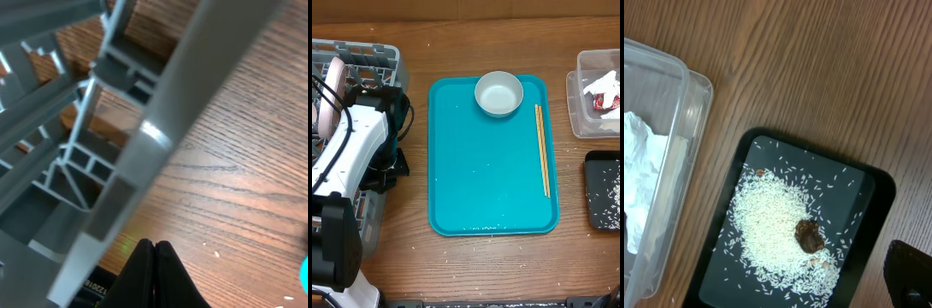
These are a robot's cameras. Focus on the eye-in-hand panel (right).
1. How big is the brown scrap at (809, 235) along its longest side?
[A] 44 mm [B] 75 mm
[A] 44 mm
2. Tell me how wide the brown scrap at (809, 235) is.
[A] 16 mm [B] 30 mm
[B] 30 mm
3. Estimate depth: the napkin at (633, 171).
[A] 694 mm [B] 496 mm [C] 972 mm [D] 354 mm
[D] 354 mm
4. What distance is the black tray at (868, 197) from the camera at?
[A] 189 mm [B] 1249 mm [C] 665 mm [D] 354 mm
[D] 354 mm
